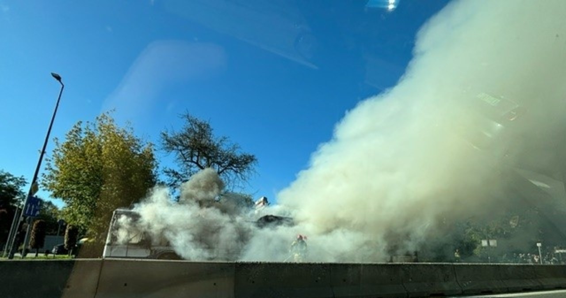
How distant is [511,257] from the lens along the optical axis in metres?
39.5

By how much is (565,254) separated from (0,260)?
43293mm

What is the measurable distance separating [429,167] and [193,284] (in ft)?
36.6

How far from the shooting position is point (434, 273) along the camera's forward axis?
928 cm

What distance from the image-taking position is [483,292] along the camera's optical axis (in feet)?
32.9

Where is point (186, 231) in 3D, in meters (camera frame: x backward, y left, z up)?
(-13.09, 3.40, -2.91)

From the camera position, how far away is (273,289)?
6.81 m

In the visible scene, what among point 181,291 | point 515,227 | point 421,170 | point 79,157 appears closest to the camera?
point 181,291

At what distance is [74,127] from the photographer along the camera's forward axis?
2252cm

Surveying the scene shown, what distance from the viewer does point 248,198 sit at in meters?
25.1

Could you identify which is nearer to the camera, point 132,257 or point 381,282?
point 381,282

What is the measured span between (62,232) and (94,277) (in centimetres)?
7084

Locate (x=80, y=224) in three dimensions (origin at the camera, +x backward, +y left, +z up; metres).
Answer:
(-21.34, 11.67, -4.34)

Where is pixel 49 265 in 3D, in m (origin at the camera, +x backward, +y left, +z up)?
(-5.24, 3.30, -1.65)

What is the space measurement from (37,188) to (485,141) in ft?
66.8

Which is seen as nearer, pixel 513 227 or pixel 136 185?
pixel 136 185

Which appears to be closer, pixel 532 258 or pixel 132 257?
pixel 132 257

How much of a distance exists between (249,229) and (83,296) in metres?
9.34

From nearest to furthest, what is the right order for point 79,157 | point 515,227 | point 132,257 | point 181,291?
1. point 181,291
2. point 132,257
3. point 79,157
4. point 515,227

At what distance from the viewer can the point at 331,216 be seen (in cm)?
1517

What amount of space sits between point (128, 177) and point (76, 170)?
2824mm

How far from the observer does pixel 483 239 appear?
4009 centimetres

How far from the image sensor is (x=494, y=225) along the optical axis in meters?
31.2
